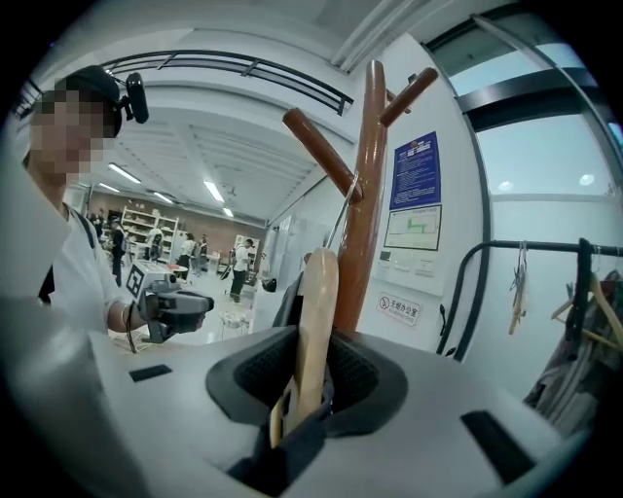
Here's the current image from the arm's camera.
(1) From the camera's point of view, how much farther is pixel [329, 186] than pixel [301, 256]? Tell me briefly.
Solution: About 37.4 cm further away.
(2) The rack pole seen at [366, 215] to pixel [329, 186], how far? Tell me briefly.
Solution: Somewhere around 173.9 cm.
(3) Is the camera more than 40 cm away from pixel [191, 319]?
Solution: no
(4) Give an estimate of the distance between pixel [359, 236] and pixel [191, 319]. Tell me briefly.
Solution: Just about 33.2 cm.
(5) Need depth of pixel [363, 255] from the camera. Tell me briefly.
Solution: Depth: 12.0 cm.
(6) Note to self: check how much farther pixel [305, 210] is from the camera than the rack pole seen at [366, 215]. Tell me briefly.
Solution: Something like 216.4 cm.
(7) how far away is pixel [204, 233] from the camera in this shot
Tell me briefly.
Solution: Approximately 533.6 cm.
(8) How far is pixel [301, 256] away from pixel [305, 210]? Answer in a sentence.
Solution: My estimate is 120.6 cm.
